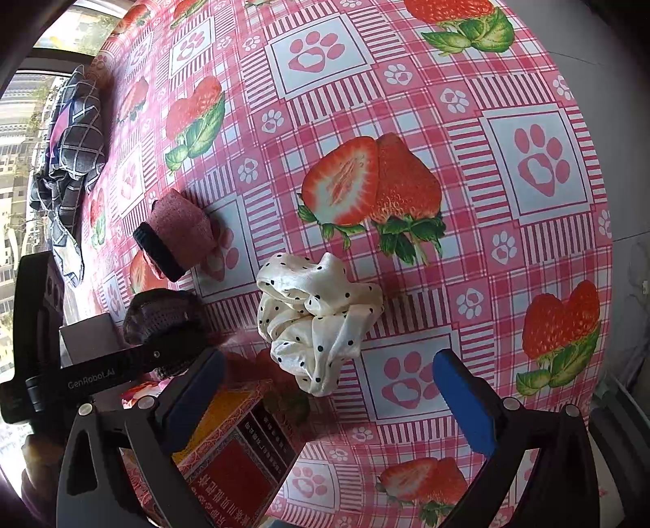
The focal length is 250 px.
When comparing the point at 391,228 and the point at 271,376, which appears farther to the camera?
the point at 271,376

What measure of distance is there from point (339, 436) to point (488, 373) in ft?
0.435

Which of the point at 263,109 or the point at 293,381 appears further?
the point at 293,381

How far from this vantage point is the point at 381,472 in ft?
0.587

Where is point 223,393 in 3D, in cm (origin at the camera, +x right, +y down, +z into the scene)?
(-8.8, 9.8, 18.2)

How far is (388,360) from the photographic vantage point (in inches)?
6.28

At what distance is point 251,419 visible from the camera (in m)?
0.153

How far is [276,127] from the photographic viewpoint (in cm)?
15.0

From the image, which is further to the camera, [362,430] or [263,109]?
[362,430]

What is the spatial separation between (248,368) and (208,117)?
0.219m

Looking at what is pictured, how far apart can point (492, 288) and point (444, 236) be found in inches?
1.80

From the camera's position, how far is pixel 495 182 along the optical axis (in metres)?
0.117

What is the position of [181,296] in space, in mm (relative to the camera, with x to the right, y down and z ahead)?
(-123, 16, 184)

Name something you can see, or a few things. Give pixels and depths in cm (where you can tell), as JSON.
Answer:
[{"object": "dark plaid cloth", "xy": [72, 162]}, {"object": "cream polka-dot scrunchie", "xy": [317, 316], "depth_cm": 11.4}]

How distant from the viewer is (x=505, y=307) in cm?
12.9

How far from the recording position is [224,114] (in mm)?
159

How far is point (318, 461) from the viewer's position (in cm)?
20.1

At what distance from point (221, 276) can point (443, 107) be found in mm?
201
